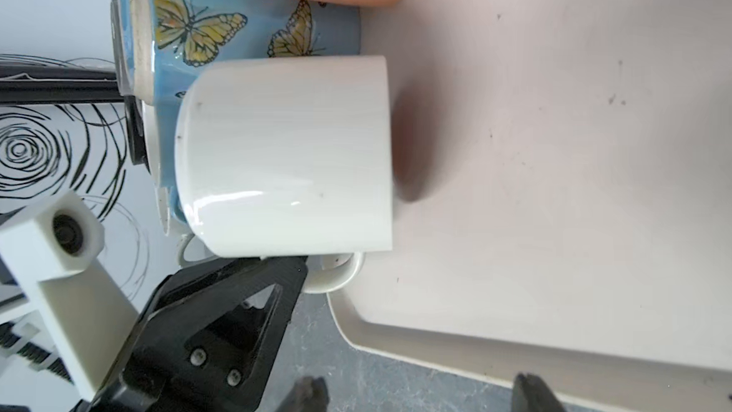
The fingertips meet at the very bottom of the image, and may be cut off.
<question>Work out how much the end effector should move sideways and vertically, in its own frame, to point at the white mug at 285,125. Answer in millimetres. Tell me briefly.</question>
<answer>You'd move 48 millimetres left and 28 millimetres up.</answer>
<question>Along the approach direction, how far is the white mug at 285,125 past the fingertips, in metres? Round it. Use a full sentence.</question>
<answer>The forward offset of the white mug at 285,125 from the gripper's fingertips along the gripper's axis is 0.08 metres.</answer>
